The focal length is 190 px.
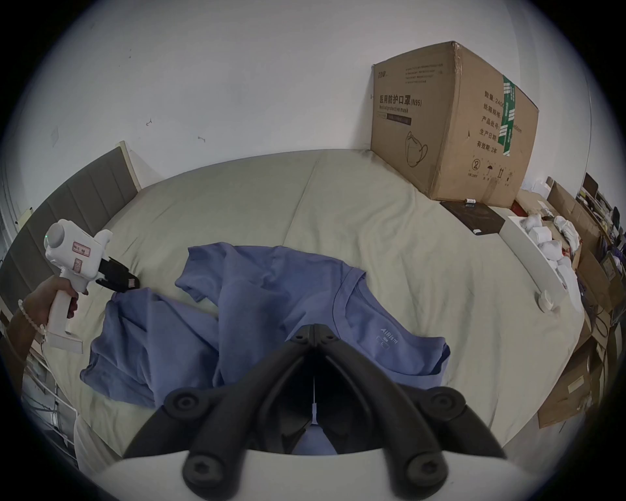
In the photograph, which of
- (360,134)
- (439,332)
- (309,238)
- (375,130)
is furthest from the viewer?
(360,134)

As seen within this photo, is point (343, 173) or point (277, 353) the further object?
point (343, 173)

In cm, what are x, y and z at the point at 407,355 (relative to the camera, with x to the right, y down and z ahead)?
(11.0, 12.2, 17.7)

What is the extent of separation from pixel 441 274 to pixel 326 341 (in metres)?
0.286

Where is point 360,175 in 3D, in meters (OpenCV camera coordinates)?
(0.162, -0.259, 0.588)

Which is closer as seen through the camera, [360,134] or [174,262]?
[174,262]

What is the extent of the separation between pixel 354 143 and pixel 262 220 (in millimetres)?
794

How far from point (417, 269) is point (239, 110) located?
3.347 ft

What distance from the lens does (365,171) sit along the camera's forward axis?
0.617m

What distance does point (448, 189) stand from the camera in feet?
1.480

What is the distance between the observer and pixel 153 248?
0.356m

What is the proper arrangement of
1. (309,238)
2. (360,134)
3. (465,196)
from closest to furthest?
(309,238)
(465,196)
(360,134)

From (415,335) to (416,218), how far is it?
0.954 feet

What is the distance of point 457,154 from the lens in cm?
37.1

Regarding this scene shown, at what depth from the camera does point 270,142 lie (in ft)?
2.808

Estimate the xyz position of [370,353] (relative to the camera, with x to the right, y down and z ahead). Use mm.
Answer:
(65, 117, 184)

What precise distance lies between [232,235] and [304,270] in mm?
187

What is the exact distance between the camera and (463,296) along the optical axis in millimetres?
235

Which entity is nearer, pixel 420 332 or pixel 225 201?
pixel 420 332

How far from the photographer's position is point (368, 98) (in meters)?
0.721

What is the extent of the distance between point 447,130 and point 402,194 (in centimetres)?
23.4

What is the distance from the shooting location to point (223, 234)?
1.225 ft

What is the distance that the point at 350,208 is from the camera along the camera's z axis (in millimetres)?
422
